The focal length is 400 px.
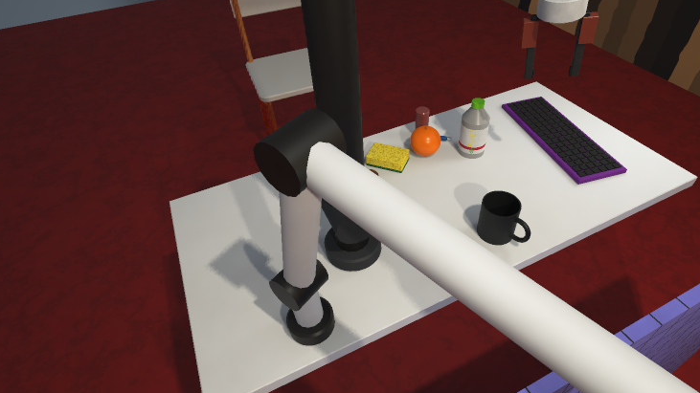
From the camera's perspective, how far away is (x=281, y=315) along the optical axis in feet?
2.460

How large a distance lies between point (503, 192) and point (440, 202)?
152 mm

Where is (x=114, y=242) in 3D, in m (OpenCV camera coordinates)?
(-1.063, 0.208, 1.892)

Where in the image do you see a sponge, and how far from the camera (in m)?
(387,157), 1.004 m

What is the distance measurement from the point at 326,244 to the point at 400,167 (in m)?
0.297

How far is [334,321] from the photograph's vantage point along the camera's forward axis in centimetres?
72.0

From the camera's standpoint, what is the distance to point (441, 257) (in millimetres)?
315

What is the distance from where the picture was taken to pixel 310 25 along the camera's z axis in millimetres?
502

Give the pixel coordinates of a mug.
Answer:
(501, 226)

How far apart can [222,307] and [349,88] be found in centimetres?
47.9

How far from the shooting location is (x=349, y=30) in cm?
50.8

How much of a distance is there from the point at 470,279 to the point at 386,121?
2175mm

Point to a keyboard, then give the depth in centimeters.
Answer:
[563,141], 101.9 centimeters

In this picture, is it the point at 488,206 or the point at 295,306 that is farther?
the point at 488,206

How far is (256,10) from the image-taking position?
6.389 feet

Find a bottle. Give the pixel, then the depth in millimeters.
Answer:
(474, 130), 962 millimeters

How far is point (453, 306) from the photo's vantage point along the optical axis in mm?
1501

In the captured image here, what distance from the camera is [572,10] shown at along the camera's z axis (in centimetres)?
62.4

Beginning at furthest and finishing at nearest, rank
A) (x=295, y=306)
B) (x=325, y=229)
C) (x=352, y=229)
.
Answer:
(x=325, y=229)
(x=352, y=229)
(x=295, y=306)

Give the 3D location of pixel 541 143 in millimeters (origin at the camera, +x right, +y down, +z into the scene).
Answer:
(496, -136, 1023)
